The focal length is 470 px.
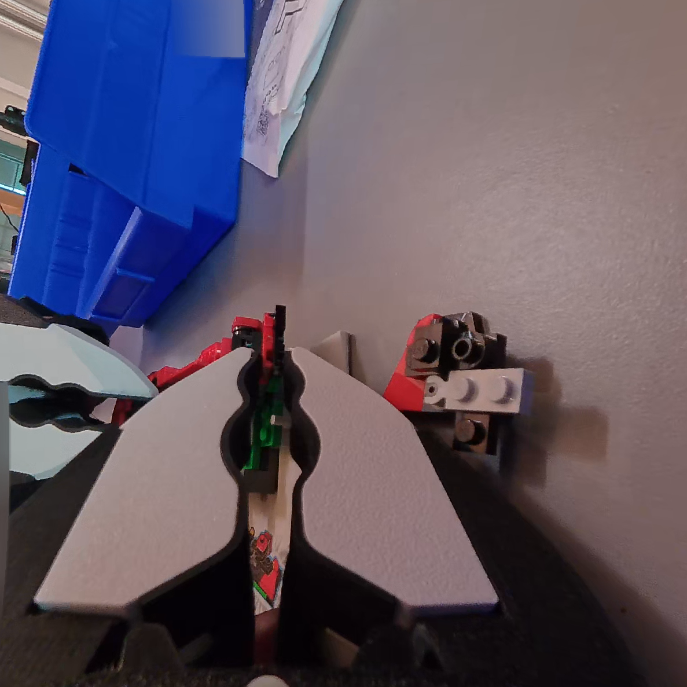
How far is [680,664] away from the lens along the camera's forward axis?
72mm

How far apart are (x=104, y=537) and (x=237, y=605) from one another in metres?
0.024

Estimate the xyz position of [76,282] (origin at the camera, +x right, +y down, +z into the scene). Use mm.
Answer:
(-223, -50, 362)

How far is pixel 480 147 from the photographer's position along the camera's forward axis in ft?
0.419

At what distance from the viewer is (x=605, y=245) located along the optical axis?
9.7 centimetres

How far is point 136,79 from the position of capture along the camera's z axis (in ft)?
0.738

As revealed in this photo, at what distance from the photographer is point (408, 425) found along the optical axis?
0.320 feet

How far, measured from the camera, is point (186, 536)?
0.067 metres

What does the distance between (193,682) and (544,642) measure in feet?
0.144

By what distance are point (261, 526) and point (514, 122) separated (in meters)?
0.144

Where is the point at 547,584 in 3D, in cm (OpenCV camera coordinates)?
(2.8, 3.5, 6.8)

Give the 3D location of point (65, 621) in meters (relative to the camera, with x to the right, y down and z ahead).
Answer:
(-0.037, 0.037, 0.054)

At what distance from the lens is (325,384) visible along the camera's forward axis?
0.108m

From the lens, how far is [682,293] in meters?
0.086

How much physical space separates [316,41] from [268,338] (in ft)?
0.447

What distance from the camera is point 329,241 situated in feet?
0.574
